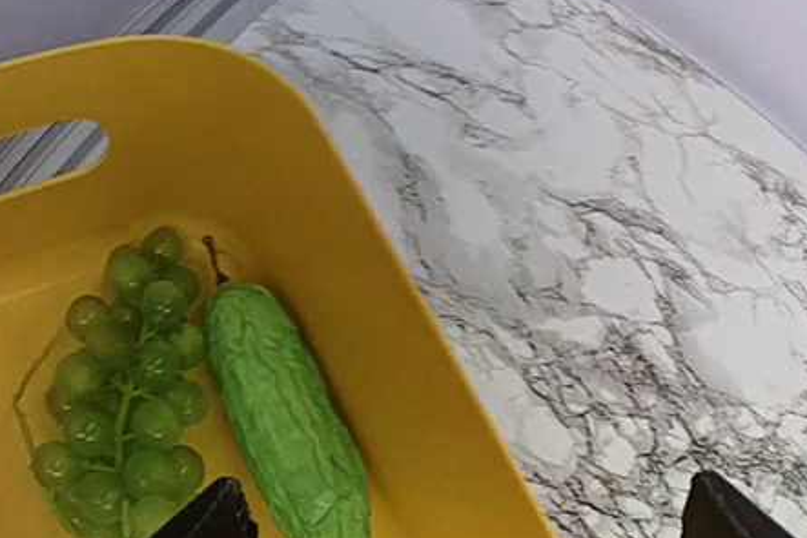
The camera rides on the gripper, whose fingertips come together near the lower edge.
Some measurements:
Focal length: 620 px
How far does the green fruit at (164, 243) sit from the gripper fingertips? Answer in a sentence.
Answer: The straight-line distance between the gripper tips and the green fruit at (164, 243) is 7.8in.
